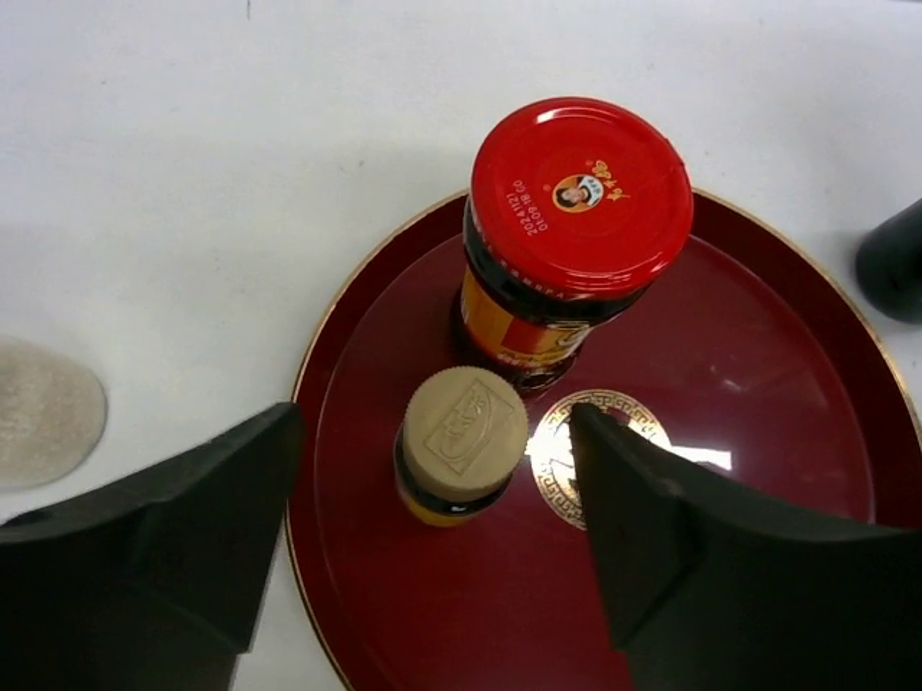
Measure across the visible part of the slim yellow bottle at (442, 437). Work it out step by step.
Real size ~ 2.7 cm
Edge pixels: (404, 416), (511, 476)
Apparent size = sqrt((511 - 404)**2 + (476 - 416)**2) = 123 px
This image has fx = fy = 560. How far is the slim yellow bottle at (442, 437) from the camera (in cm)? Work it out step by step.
Depth = focal length * real size / apparent size = 560 * 2.7 / 123 = 12.3 cm
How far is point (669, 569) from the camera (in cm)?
7.4
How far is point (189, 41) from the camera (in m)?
0.34
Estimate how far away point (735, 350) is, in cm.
29.7
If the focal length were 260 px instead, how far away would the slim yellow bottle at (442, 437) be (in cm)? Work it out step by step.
Depth = focal length * real size / apparent size = 260 * 2.7 / 123 = 5.7 cm
